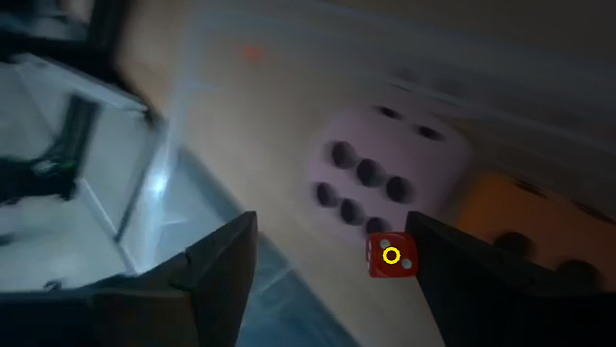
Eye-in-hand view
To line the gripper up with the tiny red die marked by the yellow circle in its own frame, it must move 0.2 cm down.
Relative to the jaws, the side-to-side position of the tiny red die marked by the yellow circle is 1.5 cm to the right.
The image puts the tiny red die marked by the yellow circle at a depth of 9.5 cm.
